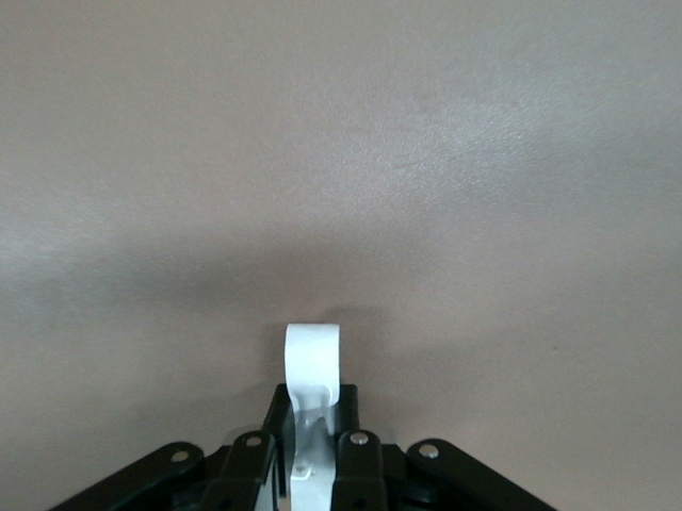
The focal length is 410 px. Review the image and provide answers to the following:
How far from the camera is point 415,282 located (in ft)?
0.53

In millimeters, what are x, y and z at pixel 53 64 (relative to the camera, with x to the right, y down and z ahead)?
(-107, -72, 152)

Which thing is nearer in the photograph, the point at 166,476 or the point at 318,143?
the point at 166,476

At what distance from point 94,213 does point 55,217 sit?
0.049 feet

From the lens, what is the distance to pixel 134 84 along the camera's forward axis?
15.3 centimetres

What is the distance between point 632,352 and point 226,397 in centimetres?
16.6

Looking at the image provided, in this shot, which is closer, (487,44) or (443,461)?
(443,461)

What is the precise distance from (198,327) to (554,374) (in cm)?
14.5

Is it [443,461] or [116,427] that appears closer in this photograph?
[443,461]

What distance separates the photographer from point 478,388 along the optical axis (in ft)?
0.55

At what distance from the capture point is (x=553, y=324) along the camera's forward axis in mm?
165

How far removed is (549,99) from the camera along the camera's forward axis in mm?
157

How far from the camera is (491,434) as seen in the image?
169 millimetres

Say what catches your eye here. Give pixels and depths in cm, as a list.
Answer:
- short white bar [312,366]: 14.4 cm

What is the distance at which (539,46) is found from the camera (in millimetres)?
155

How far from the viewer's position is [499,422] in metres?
0.17

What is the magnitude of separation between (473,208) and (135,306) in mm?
138

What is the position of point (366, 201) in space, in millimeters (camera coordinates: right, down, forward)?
(9, -21, 159)
